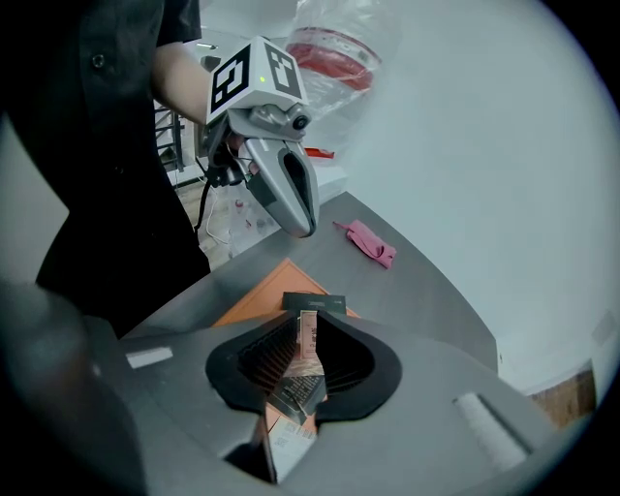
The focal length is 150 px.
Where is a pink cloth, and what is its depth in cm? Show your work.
Position in the image: (360, 234)
Opposite edges: (347, 225), (392, 261)
Span in the image = sqrt((392 - 347)^2 + (261 - 225)^2) = 58 px
Real span ≈ 15.8 cm
Depth = focal length * real span / span in the image = 150 * 15.8 / 58 = 40.9 cm
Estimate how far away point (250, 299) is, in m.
0.143
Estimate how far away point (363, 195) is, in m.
0.552
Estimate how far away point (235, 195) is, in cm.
41.8
